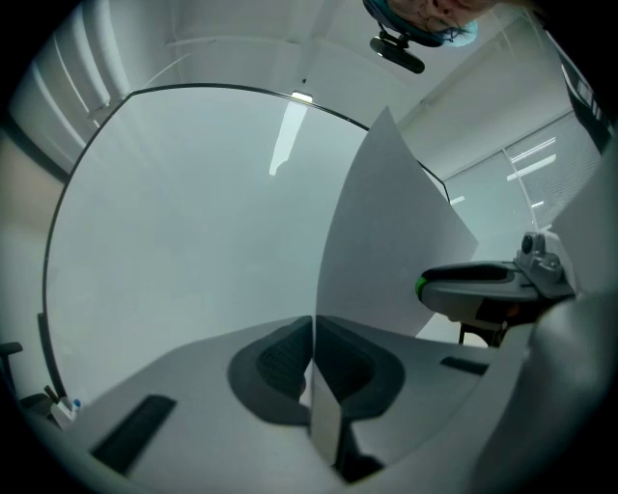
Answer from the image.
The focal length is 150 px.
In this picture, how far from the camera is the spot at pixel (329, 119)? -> The spot at pixel (329, 119) sits about 28.5 cm away.
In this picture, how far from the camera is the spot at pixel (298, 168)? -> The spot at pixel (298, 168) sits about 22.3 cm away.
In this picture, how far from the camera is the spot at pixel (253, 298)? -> The spot at pixel (253, 298) sits about 16.4 cm away.
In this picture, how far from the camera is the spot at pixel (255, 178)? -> The spot at pixel (255, 178) sits about 19.3 cm away.
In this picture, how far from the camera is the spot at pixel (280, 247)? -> The spot at pixel (280, 247) sits about 18.8 cm away.
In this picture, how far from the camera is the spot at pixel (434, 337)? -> The spot at pixel (434, 337) sits about 29.3 cm away.
